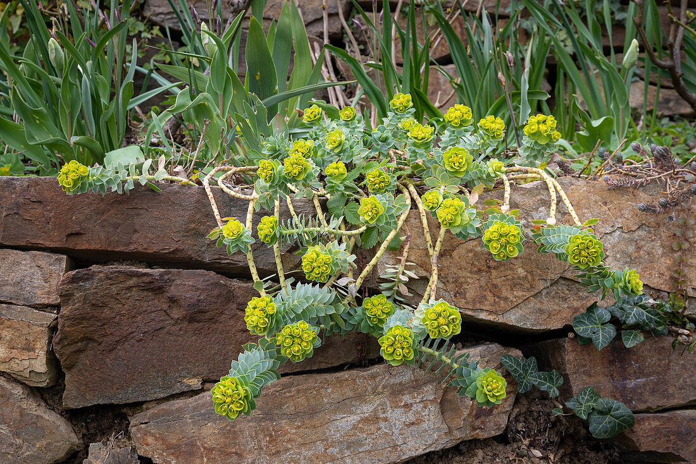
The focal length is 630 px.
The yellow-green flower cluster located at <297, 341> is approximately 1.9 in in width.
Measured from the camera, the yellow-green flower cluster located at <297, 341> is 29.3 in away.
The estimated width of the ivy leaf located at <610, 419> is 2.5 in.
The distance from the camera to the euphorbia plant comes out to 30.5 in.
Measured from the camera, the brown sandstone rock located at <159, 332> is 35.0 in away.
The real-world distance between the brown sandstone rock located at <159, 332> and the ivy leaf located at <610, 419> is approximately 25.8 in.
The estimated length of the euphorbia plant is 27.0 in.
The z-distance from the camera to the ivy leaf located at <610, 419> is 35.8 in.
